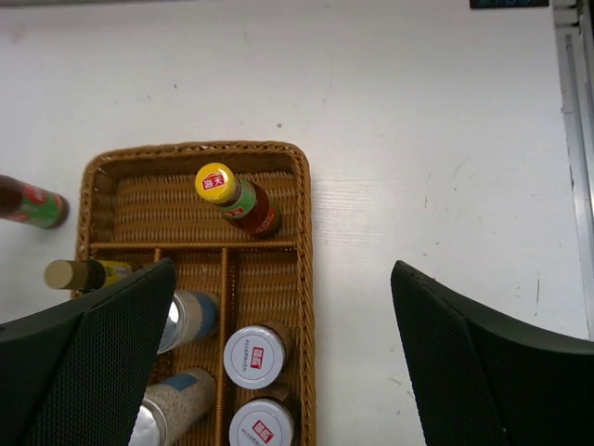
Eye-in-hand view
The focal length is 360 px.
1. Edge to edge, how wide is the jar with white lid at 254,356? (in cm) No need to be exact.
I'd put it at 7cm.
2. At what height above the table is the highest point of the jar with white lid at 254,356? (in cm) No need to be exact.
Its top is 10cm up.
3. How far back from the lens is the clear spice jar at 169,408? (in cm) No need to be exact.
34cm.
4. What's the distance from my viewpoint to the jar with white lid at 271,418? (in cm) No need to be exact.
Somewhere near 35cm.
